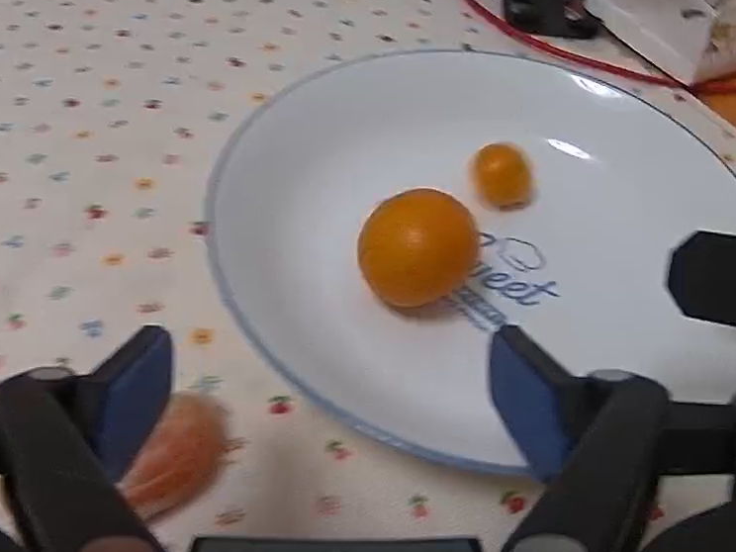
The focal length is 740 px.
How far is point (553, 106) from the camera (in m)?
0.316
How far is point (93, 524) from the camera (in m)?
0.064
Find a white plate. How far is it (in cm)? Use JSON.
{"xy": [575, 265], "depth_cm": 27.3}
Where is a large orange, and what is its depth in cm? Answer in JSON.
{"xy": [420, 238], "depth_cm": 23.2}
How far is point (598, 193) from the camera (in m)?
0.297
